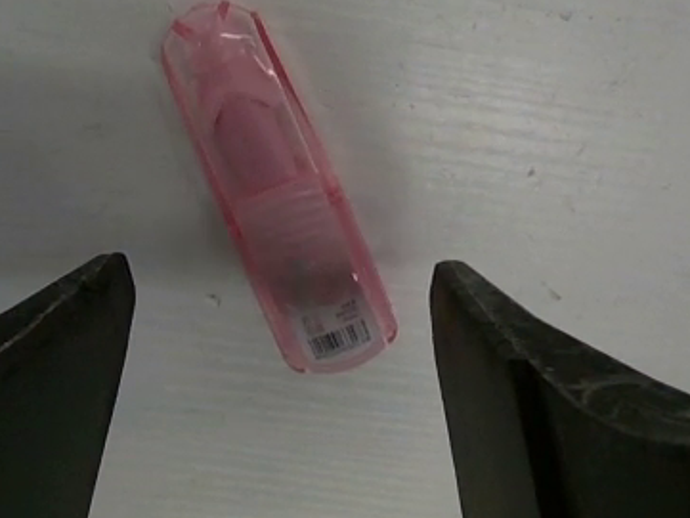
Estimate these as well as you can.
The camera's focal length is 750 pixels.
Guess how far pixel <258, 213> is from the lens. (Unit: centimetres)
15
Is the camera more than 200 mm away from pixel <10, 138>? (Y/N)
N.
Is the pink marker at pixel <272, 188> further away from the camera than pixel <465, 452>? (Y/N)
Y.
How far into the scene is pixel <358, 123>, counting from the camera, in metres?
0.16
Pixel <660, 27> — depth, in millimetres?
153
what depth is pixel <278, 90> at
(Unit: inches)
6
